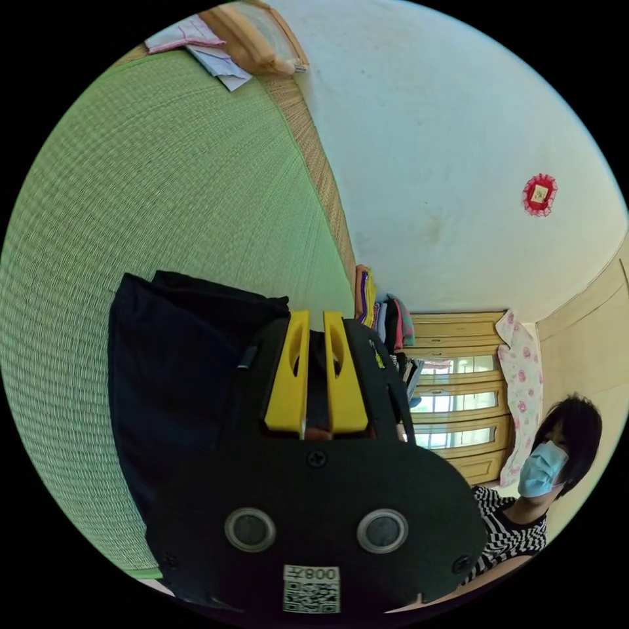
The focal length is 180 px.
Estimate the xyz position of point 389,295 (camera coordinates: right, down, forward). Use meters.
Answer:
(0.918, -0.301, 2.206)

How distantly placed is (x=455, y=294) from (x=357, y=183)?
1912 mm

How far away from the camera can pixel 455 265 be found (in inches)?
58.06

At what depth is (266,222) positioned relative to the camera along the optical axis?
0.383m

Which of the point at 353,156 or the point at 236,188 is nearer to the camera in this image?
the point at 236,188

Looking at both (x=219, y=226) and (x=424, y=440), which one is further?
(x=424, y=440)

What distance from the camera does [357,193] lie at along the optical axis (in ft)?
3.383

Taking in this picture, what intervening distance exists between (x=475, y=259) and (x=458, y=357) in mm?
1493

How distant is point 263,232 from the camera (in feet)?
1.214

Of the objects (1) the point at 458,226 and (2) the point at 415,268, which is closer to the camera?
(1) the point at 458,226

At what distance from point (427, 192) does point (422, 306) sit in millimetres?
1840

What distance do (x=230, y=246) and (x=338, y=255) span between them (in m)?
0.824

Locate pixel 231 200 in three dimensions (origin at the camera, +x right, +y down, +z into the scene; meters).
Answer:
(-0.154, -0.216, 0.273)

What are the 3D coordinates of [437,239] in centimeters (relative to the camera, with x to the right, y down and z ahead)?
(100.0, -65.8, 125.2)

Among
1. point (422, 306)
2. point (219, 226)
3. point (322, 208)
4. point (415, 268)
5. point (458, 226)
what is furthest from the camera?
point (422, 306)

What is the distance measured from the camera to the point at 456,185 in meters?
0.766

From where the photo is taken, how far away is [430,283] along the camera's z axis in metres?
1.859

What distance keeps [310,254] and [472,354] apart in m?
2.777

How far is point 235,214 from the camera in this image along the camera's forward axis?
287mm

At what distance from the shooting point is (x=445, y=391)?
6.886 feet

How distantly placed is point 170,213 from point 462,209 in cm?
156.8

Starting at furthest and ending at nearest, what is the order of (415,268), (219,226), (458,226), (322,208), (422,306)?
(422,306) > (415,268) > (458,226) > (322,208) > (219,226)

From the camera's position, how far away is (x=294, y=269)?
515mm
